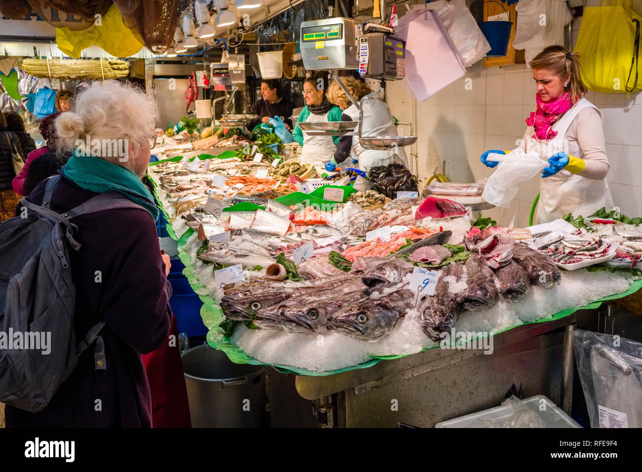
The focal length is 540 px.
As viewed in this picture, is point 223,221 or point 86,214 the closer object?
point 86,214

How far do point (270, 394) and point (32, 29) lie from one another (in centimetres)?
746

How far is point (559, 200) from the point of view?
3924mm

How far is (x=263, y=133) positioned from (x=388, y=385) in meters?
6.43

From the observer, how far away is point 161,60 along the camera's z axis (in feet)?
45.9

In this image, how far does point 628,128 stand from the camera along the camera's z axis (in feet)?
13.5

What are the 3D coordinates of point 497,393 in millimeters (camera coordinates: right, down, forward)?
(838, 749, 2572)

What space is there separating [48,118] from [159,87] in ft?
35.1

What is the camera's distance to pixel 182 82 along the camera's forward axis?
566 inches

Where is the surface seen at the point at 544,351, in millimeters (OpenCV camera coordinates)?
(1106, 572, 2676)

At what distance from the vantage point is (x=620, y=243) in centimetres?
275

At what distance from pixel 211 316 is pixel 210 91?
1272 centimetres

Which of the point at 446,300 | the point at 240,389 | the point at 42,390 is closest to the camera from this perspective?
the point at 42,390

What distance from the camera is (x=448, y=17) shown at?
493cm

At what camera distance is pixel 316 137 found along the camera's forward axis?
21.8 feet

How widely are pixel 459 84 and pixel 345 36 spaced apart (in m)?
2.62

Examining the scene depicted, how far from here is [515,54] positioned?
502 cm

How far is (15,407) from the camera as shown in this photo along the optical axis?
2.09 meters

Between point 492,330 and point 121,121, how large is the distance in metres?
1.72

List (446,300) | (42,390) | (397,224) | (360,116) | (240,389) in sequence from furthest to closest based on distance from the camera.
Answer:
(360,116) > (397,224) > (240,389) > (446,300) > (42,390)

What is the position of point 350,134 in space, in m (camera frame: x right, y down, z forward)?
(0.25, -0.85, 4.54)

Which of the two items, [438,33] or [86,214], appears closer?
[86,214]

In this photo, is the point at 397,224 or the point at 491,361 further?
the point at 397,224
